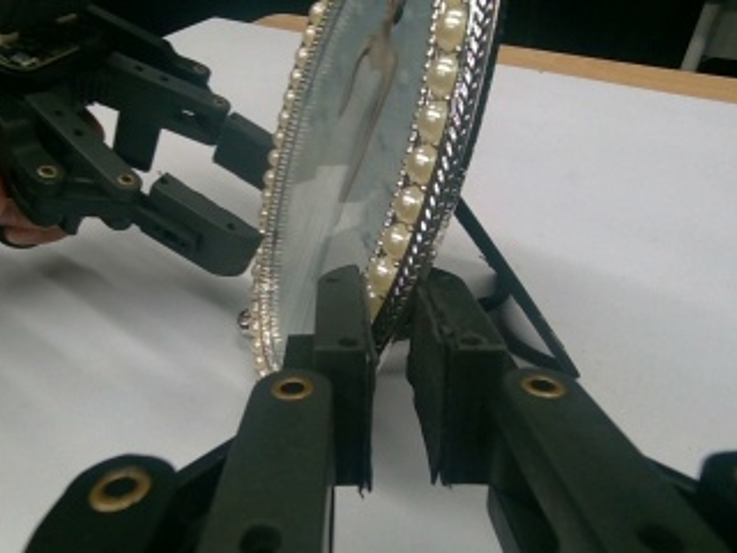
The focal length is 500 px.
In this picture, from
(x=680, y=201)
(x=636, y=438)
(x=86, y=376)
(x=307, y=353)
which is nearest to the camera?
(x=307, y=353)

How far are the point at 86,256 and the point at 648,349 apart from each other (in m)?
0.277

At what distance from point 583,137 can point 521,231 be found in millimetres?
112

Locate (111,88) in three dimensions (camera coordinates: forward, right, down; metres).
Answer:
(0.197, -0.104, -0.076)

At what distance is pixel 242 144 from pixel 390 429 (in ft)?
0.432

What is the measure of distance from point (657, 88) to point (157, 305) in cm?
40.0

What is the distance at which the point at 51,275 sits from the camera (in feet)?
0.843

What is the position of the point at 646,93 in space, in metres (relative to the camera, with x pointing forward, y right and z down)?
(0.374, 0.202, -0.134)

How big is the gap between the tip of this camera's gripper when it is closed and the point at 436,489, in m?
0.088

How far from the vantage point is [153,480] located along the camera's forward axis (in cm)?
5.3

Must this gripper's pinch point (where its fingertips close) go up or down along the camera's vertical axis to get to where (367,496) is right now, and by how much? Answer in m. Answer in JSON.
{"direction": "down", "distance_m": 0.067}

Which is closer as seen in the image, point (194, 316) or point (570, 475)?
point (570, 475)

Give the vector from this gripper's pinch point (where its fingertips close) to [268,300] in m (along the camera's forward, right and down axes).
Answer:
(0.080, -0.042, 0.003)

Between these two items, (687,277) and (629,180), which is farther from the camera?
(629,180)

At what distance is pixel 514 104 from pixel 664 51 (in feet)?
4.890

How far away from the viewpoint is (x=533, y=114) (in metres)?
0.358

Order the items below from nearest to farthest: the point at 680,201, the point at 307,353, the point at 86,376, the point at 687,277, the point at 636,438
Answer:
the point at 307,353
the point at 636,438
the point at 86,376
the point at 687,277
the point at 680,201

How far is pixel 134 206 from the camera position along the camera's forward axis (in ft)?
0.537

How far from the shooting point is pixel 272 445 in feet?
0.184

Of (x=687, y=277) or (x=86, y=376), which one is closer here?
(x=86, y=376)

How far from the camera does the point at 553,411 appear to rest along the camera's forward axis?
6.4cm

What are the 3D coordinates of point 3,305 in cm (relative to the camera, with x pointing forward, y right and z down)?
(24.2, -18.5, 1.5)

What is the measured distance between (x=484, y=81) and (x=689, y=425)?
159mm

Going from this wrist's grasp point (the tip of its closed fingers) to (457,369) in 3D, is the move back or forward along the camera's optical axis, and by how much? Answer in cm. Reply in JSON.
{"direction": "back", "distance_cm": 3.9}

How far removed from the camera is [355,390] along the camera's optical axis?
0.073 meters

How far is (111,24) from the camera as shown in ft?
0.649

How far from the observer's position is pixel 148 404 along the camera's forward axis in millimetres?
197
